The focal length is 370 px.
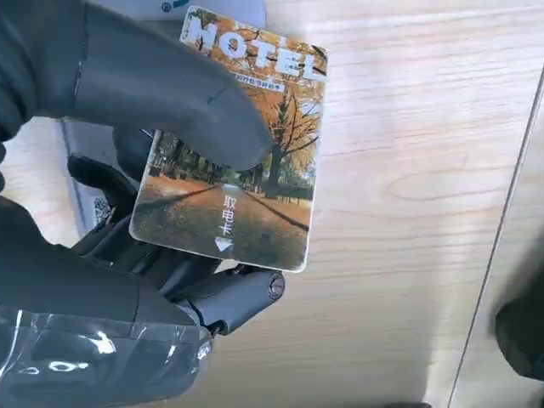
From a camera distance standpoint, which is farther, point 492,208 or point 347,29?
point 492,208

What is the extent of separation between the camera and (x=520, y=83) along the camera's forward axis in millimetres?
180

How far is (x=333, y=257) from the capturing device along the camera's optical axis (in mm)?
222

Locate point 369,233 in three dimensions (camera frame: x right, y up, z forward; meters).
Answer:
(0.056, -0.017, 0.216)

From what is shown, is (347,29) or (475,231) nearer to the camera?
(347,29)

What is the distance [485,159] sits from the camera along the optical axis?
0.20 metres

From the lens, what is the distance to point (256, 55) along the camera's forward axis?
139 mm

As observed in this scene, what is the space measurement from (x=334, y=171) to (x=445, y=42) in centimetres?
7.6

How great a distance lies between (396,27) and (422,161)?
6.9cm

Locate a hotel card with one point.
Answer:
(235, 169)

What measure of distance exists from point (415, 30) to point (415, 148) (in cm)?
5.7

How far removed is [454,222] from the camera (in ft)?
0.72

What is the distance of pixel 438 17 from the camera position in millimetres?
161

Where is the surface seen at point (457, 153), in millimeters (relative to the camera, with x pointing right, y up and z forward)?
(97, 26, 196)

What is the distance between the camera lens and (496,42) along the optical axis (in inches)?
6.65

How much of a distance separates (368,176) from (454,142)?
0.151 feet

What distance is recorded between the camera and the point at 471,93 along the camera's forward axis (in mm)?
180
